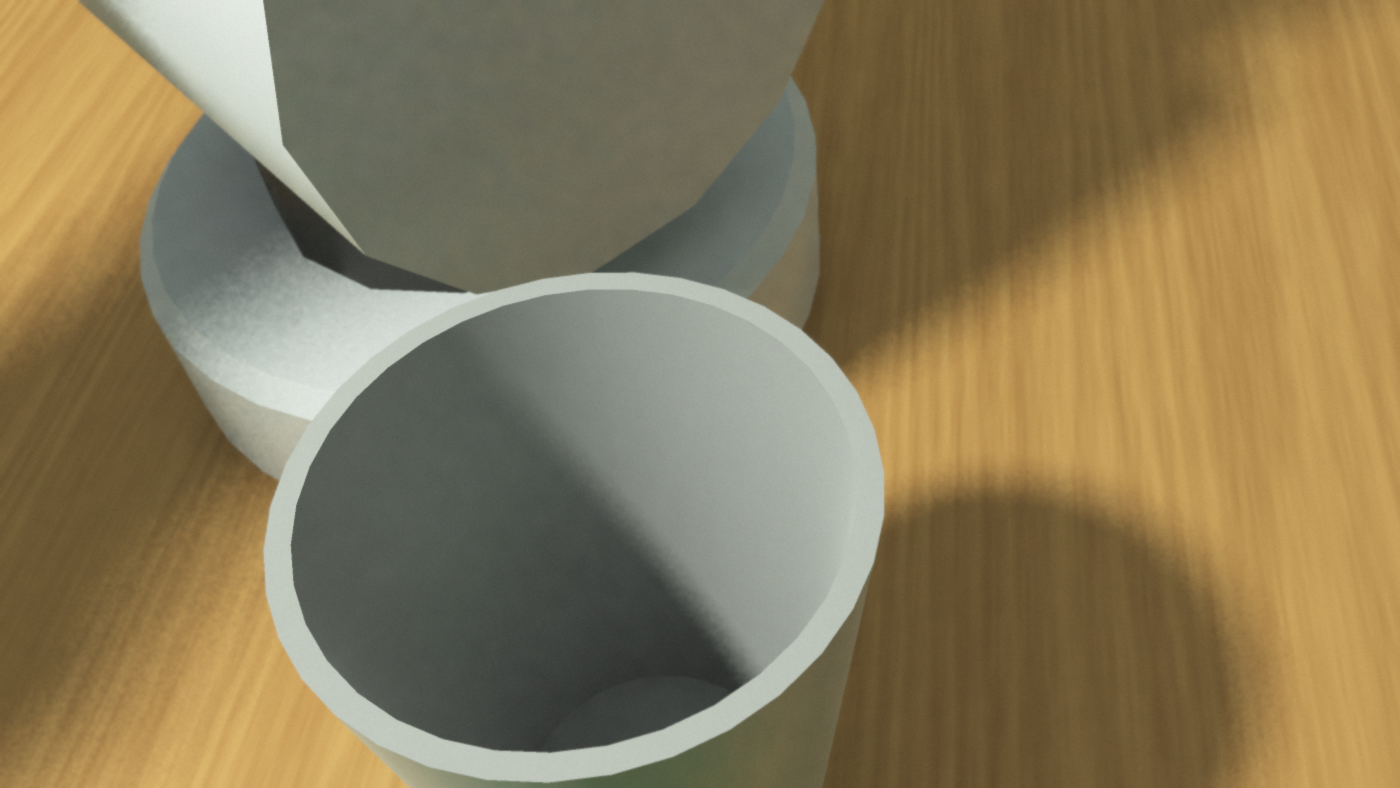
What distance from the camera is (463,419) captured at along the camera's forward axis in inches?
6.93

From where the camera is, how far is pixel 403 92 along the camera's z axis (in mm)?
180

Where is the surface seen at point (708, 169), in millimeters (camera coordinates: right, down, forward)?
(1, -39, 232)

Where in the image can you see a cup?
(584, 542)

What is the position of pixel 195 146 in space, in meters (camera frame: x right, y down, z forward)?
(-0.105, -0.052, 0.280)

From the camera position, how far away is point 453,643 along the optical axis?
18.8 cm

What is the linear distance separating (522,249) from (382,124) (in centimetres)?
3.7

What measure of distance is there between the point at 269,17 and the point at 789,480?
86 millimetres

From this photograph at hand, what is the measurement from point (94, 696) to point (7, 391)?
8.6 centimetres

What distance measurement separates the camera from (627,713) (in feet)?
0.719

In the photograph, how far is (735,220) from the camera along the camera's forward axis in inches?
9.80

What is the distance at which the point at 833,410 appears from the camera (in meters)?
0.154

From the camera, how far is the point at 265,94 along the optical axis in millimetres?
169

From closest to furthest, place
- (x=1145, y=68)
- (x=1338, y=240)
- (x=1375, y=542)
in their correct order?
(x=1375, y=542)
(x=1338, y=240)
(x=1145, y=68)

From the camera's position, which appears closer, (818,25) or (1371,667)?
(1371,667)

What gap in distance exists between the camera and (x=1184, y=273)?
10.91 inches

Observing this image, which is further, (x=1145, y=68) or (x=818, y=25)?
(x=818, y=25)

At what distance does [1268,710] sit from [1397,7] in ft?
0.663
